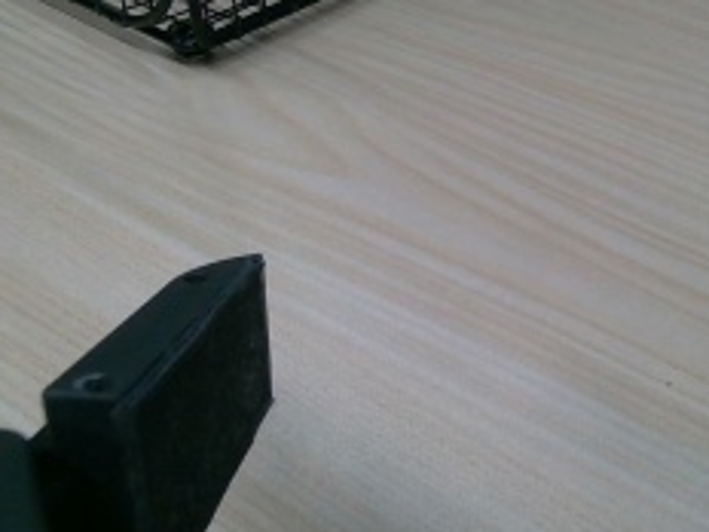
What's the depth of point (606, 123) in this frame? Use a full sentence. The distance from the camera to point (606, 123) is 21.4 cm.
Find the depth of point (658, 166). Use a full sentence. Relative to the camera, point (658, 166) sits at a depth of 19.9 cm.
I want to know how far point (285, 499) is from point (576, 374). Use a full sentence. The 3D distance between point (285, 499) and point (576, 374) comes to 6.7 cm.
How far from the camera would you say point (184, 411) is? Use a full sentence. Point (184, 411) lies at roughly 6.6 cm from the camera.
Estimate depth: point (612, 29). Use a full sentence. The depth of point (612, 29) is 26.4 cm.
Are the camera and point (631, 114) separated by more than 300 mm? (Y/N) N
